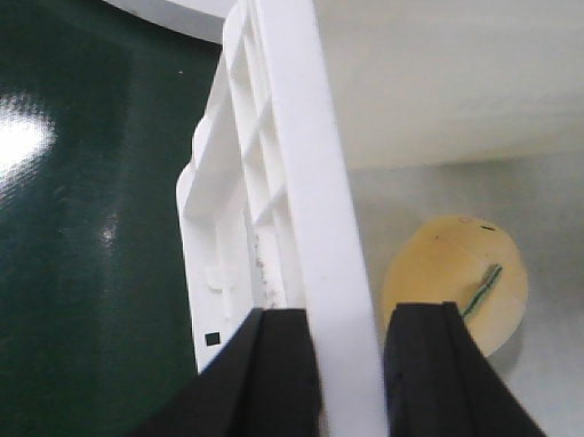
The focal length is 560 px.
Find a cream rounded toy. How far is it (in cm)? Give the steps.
Position in the image: (463, 260)
Edges: (392, 262), (526, 300)
Span in pixels = √((526 - 392)² + (300 - 262)²) = 139 px
Physical span ≈ 8.1 cm
Distance from the camera = focal length × physical span / span in pixels = 560 × 8.1 / 139 = 32.6 cm
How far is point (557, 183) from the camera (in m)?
0.44
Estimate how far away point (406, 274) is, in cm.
32.7
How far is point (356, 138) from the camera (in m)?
0.33
